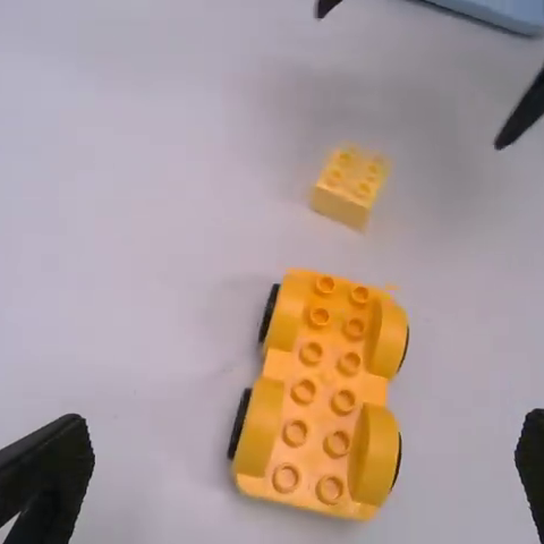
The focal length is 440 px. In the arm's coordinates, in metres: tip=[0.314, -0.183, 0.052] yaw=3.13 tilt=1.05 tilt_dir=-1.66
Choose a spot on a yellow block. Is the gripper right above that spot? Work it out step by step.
Yellow block: at (319, 448)
Where the gripper would land: (278, 489)
Gap right in the image ≈ 0.015 m
Gap up in the image ≈ 0.014 m
Image right, in the arm's axes = (cos(yaw), sin(yaw)) = (cos(3.13), sin(3.13)) = (-1.000, 0.012)
Image up, in the arm's axes = (-sin(yaw), cos(yaw)) = (-0.012, -1.000)
Move = gap right × image right + gap up × image up = 0.015 × (-1.000, 0.012) + 0.014 × (-0.012, -1.000) = (-0.015, -0.014) m
Target = tip + move = (0.314, -0.183) + (-0.015, -0.014) = (0.299, -0.197) m
Distance to move = √((-0.015)² + (-0.014)²) = 0.021 m
Lined up (within 0.02 m)? 0.021 ≥ 0.02, so no
